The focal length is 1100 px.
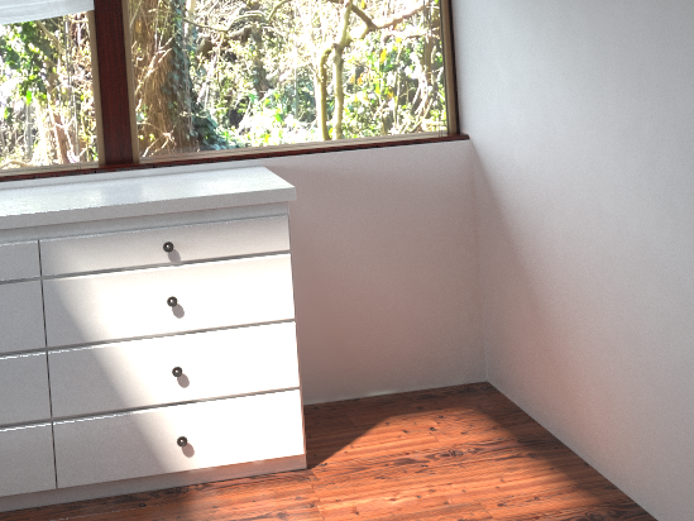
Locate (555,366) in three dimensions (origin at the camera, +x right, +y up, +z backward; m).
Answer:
(0.66, -0.32, -3.68)

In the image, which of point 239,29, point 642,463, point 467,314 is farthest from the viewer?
point 467,314

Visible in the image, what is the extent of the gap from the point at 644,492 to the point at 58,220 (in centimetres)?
180

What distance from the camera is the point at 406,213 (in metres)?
4.12

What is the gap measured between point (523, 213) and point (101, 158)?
1485 mm

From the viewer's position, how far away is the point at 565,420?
12.0 feet

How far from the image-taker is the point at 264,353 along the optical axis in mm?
3466

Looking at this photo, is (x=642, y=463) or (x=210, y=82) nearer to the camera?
(x=642, y=463)

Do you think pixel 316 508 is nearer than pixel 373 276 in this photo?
Yes

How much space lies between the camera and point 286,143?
13.4ft

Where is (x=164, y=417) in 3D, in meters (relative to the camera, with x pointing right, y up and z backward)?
(-0.55, -0.46, -3.43)

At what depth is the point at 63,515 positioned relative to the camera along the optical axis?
11.0ft

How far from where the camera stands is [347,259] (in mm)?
4098

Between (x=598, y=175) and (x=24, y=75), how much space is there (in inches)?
78.5

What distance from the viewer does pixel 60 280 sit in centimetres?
327

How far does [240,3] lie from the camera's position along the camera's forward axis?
3.94 meters

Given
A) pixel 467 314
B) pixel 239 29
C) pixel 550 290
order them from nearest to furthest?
pixel 550 290 → pixel 239 29 → pixel 467 314

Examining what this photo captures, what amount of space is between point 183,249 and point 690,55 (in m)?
1.55

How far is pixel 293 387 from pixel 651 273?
3.80 feet

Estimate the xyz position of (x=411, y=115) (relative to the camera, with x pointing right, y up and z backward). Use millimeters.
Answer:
(246, 546, -4184)

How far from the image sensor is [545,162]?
11.6ft

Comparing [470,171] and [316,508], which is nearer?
[316,508]

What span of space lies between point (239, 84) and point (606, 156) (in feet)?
4.78
